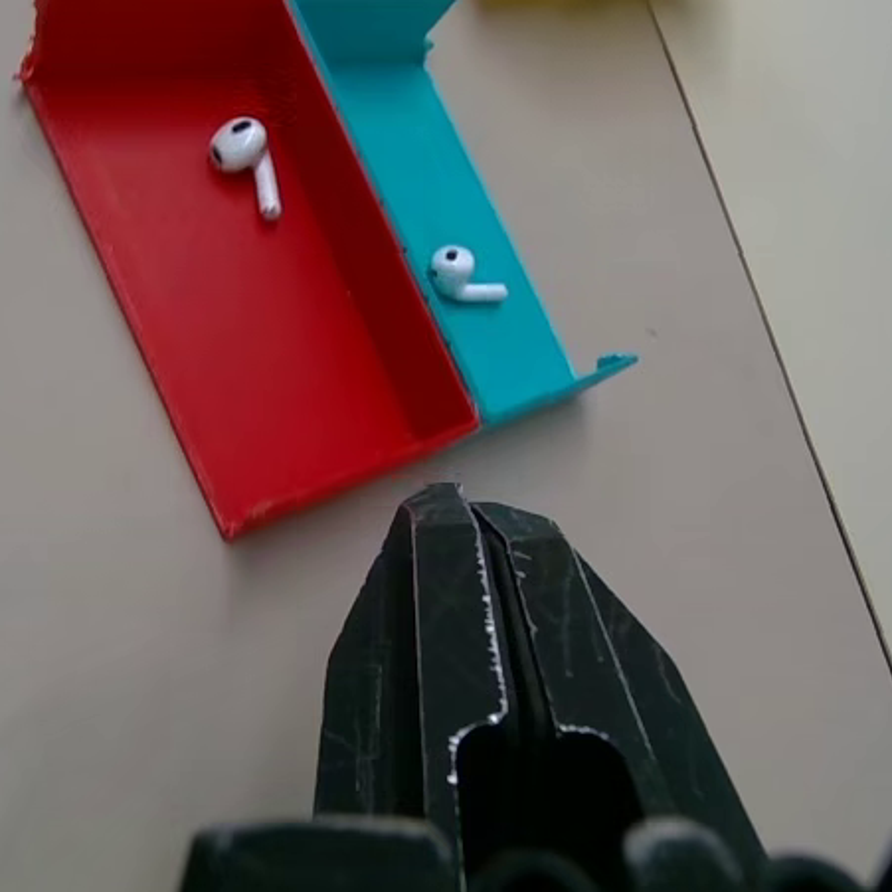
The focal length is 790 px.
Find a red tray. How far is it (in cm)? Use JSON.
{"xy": [307, 376], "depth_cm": 23.0}
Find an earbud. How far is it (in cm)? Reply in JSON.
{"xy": [240, 147], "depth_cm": 22.7}
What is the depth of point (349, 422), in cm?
23.1
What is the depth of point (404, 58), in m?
0.277
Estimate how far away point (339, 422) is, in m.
0.230
